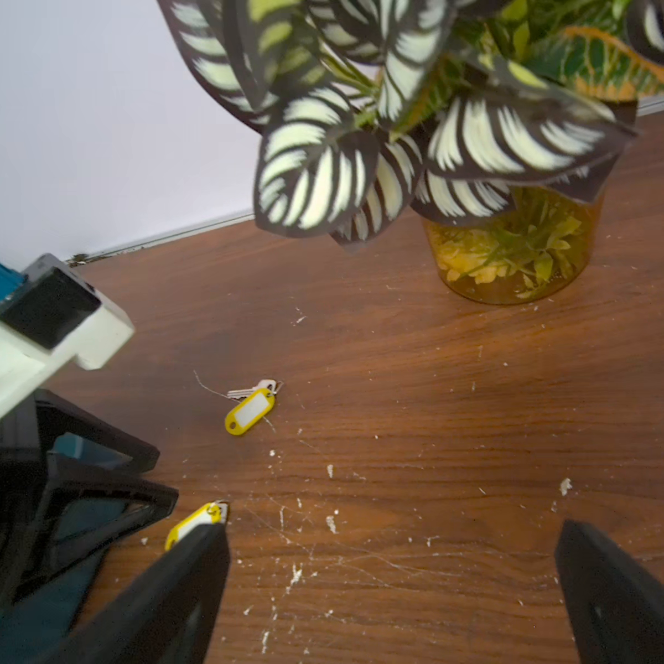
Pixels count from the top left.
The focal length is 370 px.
**Question:** Is the potted plant less or more of a hazard to an arm working on the right side of the view than to one on the left? Format: JSON
**Answer:** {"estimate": "more"}

**Question:** If a wipe transition reveals the image starting from the right edge, is the gripper revealed before or after the yellow tag located at [247, 413]? Format: JSON
**Answer:** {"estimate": "before"}

**Question:** In the camera's view, which way would the potted plant need to slide to line up with the yellow tag located at [247, 413]: right or left? Format: JSON
**Answer:** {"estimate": "left"}

**Question:** If you convert top-origin pixel y to y-up coordinates using y' = height - y, which has the smaller y', the potted plant or the yellow tag located at [247, 413]? Format: JSON
**Answer:** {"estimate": "the yellow tag"}

**Question:** In a nearest-first ordering of the potted plant and the yellow tag located at [247, 413] by distance from the camera, would placing the yellow tag located at [247, 413] second be wrong or correct? Format: JSON
**Answer:** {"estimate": "correct"}

